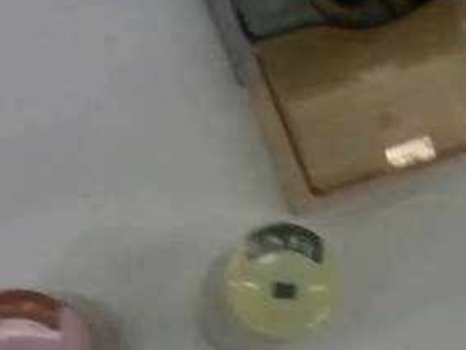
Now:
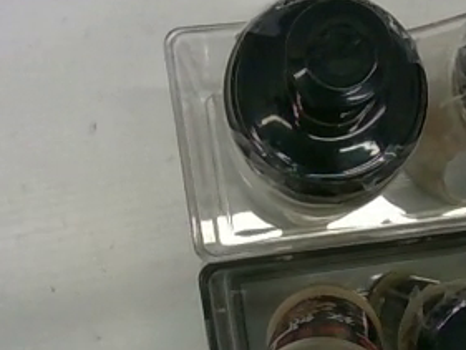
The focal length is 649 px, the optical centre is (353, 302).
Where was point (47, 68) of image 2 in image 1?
out of view
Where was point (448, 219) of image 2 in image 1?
out of view
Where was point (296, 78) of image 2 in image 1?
out of view
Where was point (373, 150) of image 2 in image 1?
out of view
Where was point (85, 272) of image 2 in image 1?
out of view
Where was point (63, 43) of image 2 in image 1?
out of view
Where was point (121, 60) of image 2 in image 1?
out of view
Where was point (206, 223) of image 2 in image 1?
out of view
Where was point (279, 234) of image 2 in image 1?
out of view
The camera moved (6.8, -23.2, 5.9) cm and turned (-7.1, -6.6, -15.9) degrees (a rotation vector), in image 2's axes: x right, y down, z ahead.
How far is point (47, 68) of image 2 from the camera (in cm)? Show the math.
Same point in image 1: out of view, so can't triangulate
Depth by eye ~ 27.2 cm
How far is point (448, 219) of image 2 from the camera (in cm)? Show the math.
Same point in image 1: out of view, so can't triangulate
Depth by eye ~ 25.6 cm
